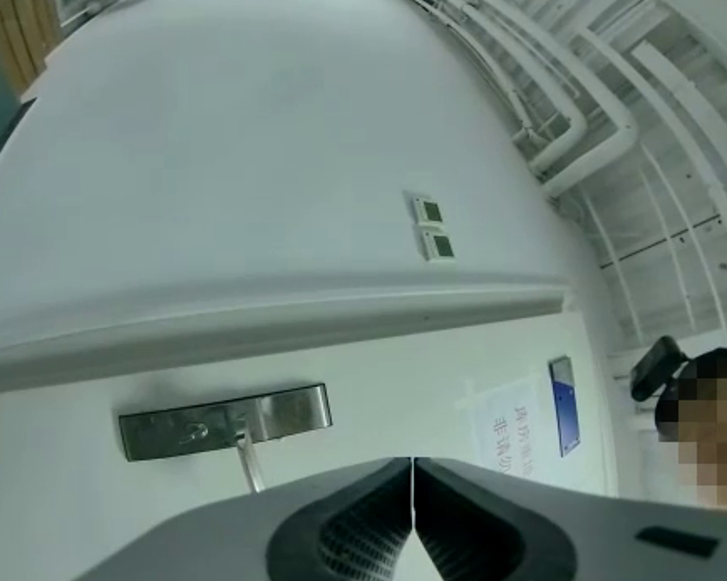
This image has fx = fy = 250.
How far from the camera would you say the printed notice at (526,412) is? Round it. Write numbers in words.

Twenty-one inches

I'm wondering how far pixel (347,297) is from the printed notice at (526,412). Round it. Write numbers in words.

Twenty-three inches

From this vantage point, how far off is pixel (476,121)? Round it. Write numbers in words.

Forty-three inches

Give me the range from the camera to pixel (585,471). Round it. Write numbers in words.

Twenty-one inches

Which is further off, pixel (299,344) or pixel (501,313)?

Pixel (501,313)

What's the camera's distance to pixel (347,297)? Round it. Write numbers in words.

Twenty-one inches

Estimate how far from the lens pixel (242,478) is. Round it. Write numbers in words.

Thirteen inches

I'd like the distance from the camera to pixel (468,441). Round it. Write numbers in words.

Nineteen inches

